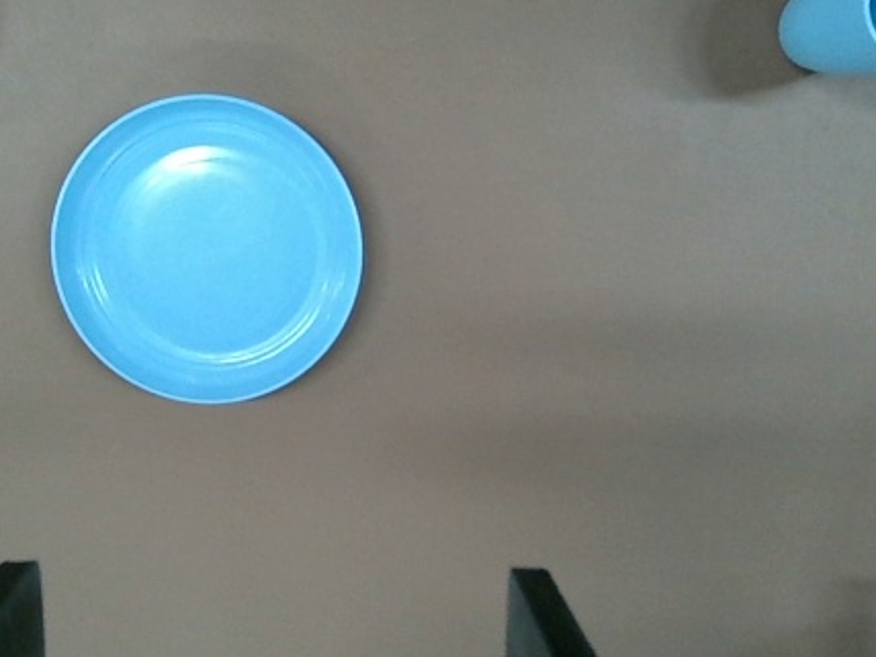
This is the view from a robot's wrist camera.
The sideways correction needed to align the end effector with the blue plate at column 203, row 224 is 7.2 cm left.
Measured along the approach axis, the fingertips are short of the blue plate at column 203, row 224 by 36.7 cm.
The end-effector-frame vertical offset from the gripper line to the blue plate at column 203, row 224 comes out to 6.6 cm up.
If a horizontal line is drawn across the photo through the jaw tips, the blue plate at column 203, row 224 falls above it.
